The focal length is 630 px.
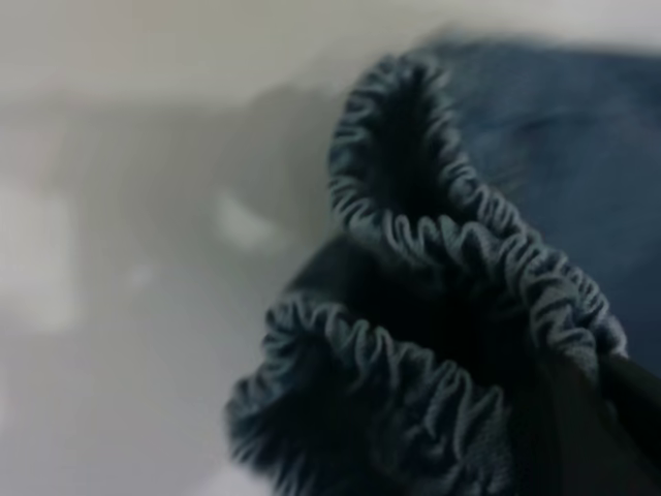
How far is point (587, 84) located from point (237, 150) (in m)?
0.15

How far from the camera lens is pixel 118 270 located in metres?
0.21

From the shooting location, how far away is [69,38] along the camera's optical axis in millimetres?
203

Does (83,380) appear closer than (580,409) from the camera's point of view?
No

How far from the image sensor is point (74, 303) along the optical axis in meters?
0.21

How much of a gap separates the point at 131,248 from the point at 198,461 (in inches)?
3.07

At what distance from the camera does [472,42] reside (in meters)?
0.25

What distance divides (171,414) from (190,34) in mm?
130

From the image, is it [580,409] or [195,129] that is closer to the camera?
[580,409]

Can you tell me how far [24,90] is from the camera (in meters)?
0.20

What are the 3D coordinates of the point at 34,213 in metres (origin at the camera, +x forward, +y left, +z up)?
(0.202, 0.096, 0.013)

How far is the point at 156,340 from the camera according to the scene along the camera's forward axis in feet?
0.71

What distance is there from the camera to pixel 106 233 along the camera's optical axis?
210 millimetres

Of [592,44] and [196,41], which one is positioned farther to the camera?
[592,44]

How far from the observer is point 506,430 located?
4.91 inches

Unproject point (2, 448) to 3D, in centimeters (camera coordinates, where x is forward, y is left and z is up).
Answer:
(20.3, 10.6, -6.2)
